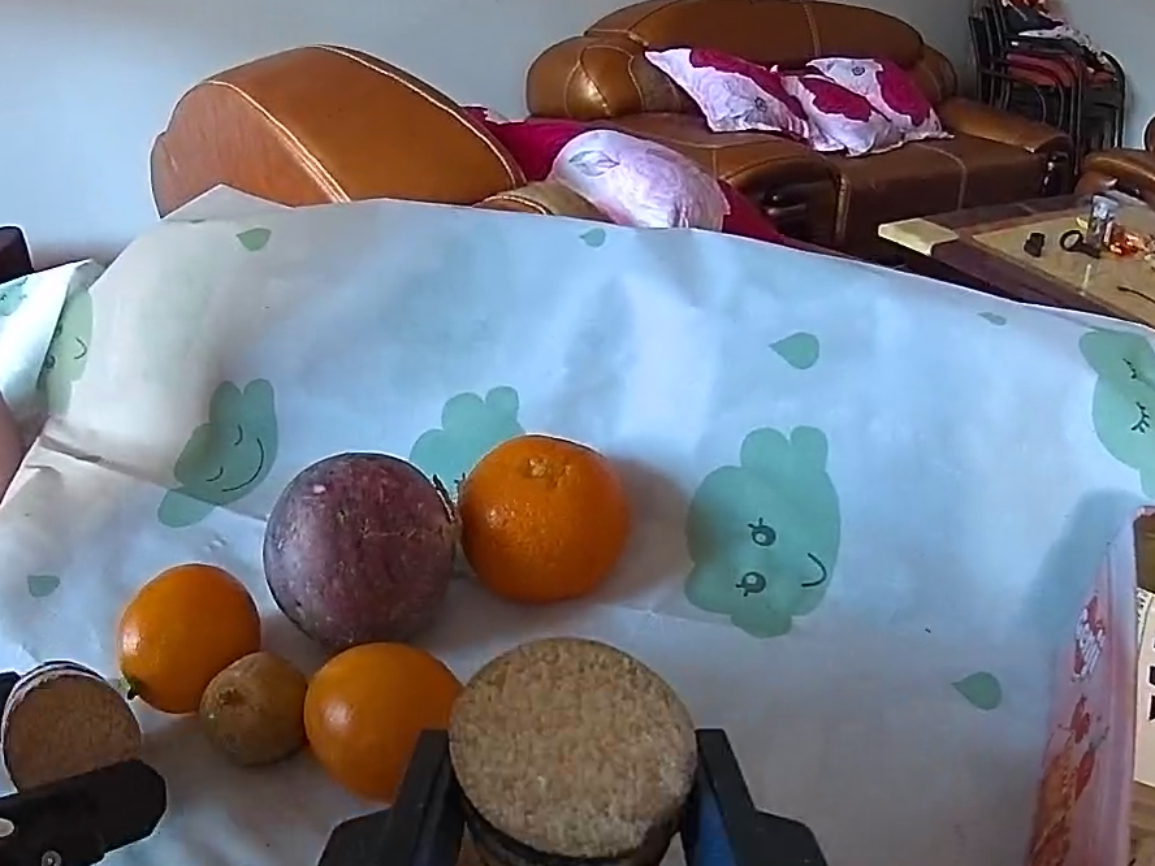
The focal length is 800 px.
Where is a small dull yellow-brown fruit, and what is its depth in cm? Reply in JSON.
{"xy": [252, 709], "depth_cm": 17.0}
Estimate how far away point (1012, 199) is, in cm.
249.1
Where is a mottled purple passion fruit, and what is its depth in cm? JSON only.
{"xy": [358, 548], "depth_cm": 18.2}
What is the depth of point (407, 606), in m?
0.191
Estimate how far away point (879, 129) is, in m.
2.233
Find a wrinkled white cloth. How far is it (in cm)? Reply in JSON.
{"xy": [882, 379], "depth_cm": 21.5}
